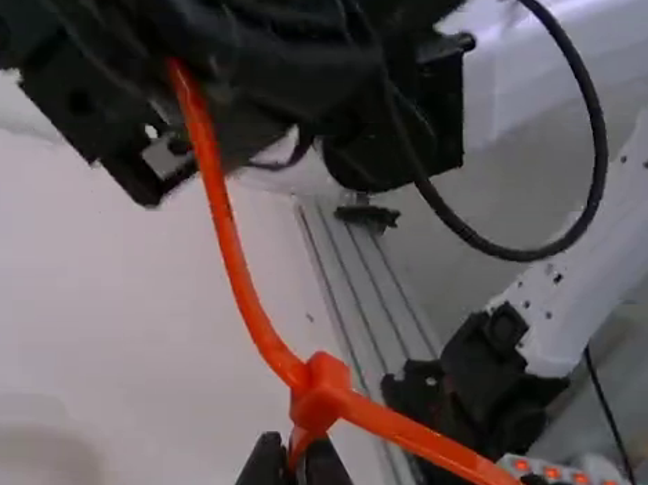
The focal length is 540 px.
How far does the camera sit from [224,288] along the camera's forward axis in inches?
26.05

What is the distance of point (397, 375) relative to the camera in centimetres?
58.5

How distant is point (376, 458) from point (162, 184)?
0.455 metres

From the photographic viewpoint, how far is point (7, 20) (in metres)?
0.113

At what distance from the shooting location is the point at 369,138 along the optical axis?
0.216 metres

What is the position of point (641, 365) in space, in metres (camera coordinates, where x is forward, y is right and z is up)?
(1.469, 0.843, -0.328)

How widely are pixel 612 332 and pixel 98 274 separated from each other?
1.248 metres

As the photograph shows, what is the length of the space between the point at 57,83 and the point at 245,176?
788 millimetres

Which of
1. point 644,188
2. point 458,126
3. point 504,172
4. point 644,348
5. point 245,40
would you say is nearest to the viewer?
point 245,40

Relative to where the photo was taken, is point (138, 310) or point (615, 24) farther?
point (138, 310)

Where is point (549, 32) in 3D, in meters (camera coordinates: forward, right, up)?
(0.242, 0.097, 0.091)

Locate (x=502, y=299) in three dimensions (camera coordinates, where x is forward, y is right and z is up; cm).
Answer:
(42.6, 13.7, -4.4)

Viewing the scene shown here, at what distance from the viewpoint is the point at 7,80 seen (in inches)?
29.37

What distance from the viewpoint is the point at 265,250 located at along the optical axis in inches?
30.26

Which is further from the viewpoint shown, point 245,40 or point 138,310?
point 138,310

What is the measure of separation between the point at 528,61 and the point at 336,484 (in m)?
0.225

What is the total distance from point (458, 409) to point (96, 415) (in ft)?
1.012

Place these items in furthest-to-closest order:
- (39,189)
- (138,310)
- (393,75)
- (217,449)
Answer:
1. (39,189)
2. (138,310)
3. (217,449)
4. (393,75)

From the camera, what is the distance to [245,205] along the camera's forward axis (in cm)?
85.3

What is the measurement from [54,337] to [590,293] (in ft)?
1.503

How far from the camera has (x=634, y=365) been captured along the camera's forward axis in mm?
1465

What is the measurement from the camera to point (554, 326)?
391 mm

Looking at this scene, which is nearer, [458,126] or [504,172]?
[458,126]
